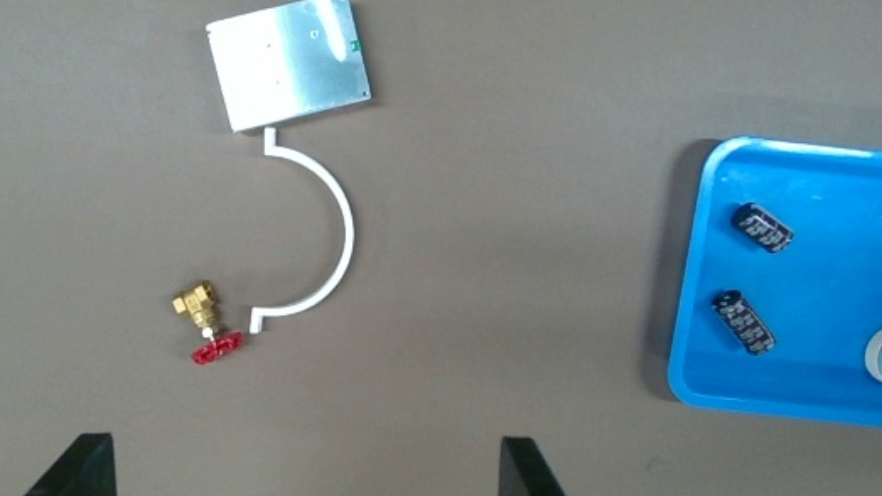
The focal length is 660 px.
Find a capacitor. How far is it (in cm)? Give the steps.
Location: (764, 226)
Opposite edges: (737, 209), (788, 245)
Size in pixels = √((788 - 737)² + (245 - 209)²) = 62 px
True size ≈ 5.7 cm
Distance = focal length × true size / size in pixels = 660 × 5.7 / 62 = 60.7 cm
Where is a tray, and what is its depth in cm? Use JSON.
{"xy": [815, 372], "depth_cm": 65.4}
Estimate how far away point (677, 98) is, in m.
0.627
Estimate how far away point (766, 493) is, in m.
0.673
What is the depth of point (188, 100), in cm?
62.7
